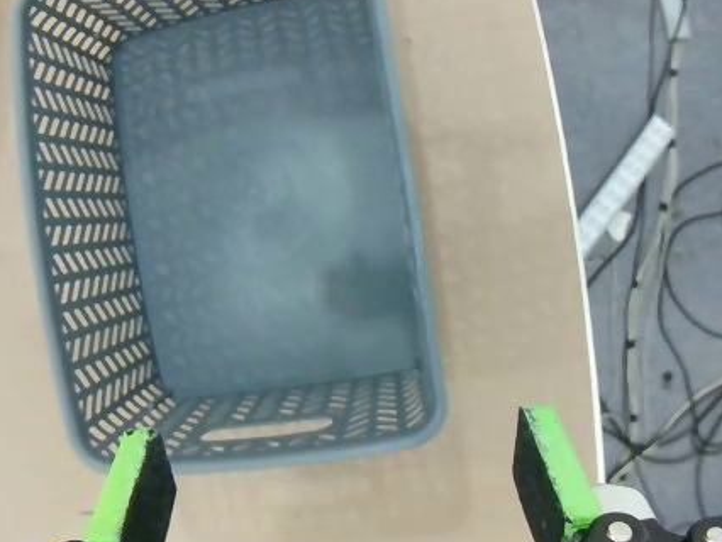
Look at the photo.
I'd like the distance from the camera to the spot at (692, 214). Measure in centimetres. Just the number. 124.4
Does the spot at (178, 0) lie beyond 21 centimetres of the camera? Yes
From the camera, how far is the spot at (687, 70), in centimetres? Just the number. 121.6
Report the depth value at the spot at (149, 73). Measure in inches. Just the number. 17.0
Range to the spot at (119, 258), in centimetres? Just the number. 41.9
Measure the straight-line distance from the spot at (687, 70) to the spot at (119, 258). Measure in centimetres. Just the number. 129.2
